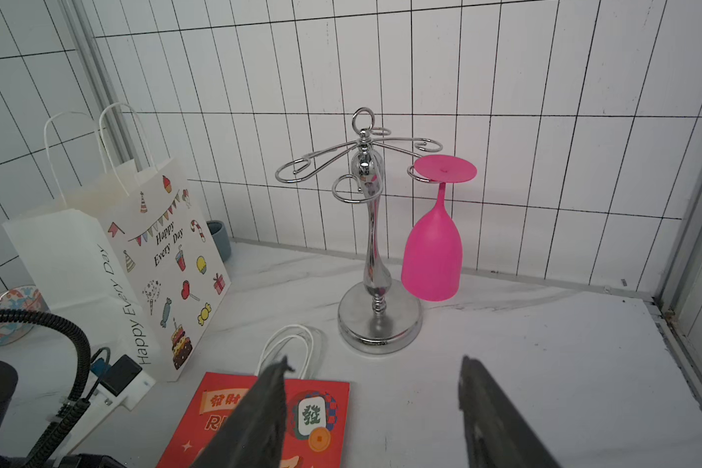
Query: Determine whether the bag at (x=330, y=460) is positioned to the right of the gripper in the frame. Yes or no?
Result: No.
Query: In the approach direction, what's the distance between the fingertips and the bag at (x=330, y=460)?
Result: Roughly 15.6 cm.
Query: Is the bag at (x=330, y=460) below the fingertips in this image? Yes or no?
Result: Yes.
